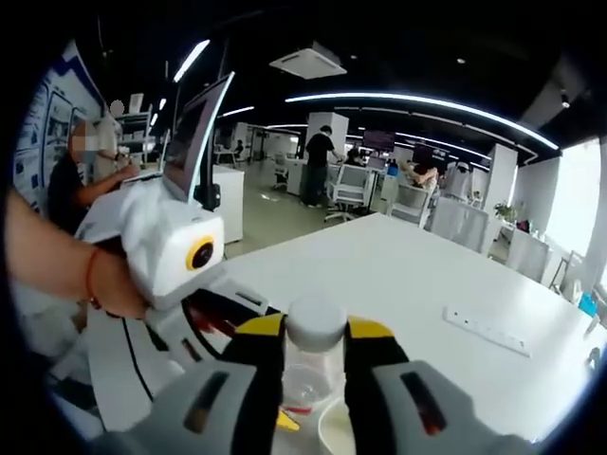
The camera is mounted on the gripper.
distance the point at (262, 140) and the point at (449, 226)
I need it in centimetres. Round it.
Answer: About 521 cm, straight-line.
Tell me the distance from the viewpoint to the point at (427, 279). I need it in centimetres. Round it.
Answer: Roughly 46 cm.
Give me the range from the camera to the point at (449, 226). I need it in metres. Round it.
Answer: Looks like 1.16 m.
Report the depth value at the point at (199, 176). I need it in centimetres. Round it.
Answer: The depth is 42 cm.
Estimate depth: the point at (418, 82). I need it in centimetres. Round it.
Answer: 250 cm or so.
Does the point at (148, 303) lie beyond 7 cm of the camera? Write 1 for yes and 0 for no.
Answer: 1
